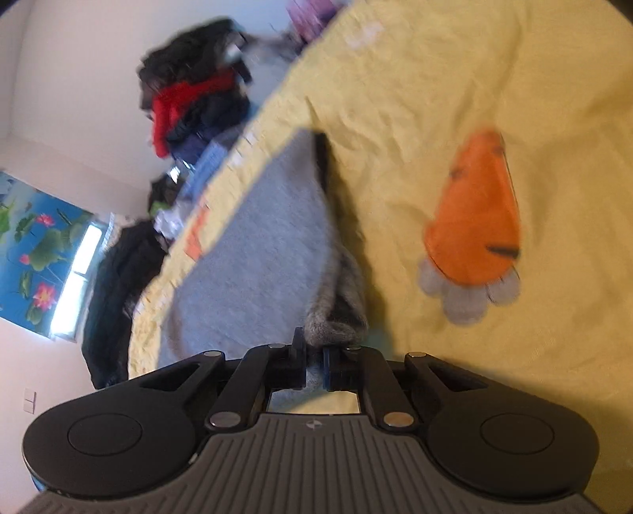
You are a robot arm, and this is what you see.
**Question:** how far is the point at 70,260 from the point at 72,284 in real life
A. 650 millimeters B. 229 millimeters C. 386 millimeters
**Answer:** B

**Question:** Let me check the distance from the point at 156,131 to the point at 199,220.
A. 665 millimeters B. 313 millimeters C. 1412 millimeters D. 3001 millimeters
**Answer:** C

**Question:** Determine whether the point at 400,368 is positioned farther from the camera than the point at 199,220.
A. No B. Yes
**Answer:** A

**Question:** What's the camera's distance to the point at 491,153?
A. 78 millimeters B. 112 millimeters
**Answer:** B

**Question:** Tell me the distance between the point at 400,368 and the point at 315,216.
A. 126 millimeters B. 203 millimeters C. 326 millimeters D. 525 millimeters
**Answer:** A

**Question:** Of the point at 72,284 and the point at 315,216, is the latter farther from the camera?
A. Yes B. No
**Answer:** B

**Question:** Check which of the point at 70,260 and the point at 156,131 is farther from the camera.
A. the point at 70,260 B. the point at 156,131
**Answer:** A

